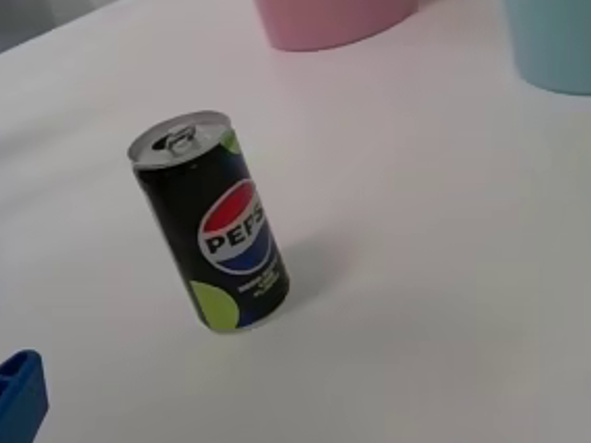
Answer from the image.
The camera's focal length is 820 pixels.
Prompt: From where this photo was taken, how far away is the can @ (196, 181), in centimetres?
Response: 37.9 cm from the camera.

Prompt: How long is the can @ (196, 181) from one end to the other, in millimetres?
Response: Maybe 112 mm.

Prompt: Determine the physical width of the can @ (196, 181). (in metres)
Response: Best guess: 0.047 m.

